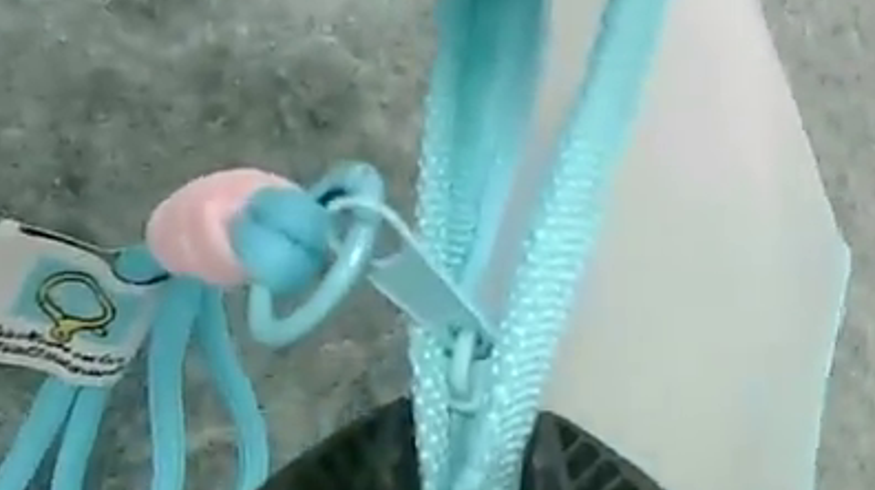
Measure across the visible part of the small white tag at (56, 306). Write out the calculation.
Real span ≈ 2.6 cm
Endpoints: (36, 370), (78, 242)
Span in the image = sqrt((78 - 36)^2 + (370 - 242)^2) = 135 px
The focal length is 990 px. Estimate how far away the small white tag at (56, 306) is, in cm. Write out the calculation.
Distance from the camera = focal length * real span / span in the image = 990 * 2.6 / 135 = 19.1 cm
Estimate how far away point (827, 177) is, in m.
0.357
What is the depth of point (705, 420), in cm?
25.1
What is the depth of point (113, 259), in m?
0.203
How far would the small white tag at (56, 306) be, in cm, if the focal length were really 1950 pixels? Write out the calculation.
Distance from the camera = focal length * real span / span in the image = 1950 * 2.6 / 135 = 37.6 cm
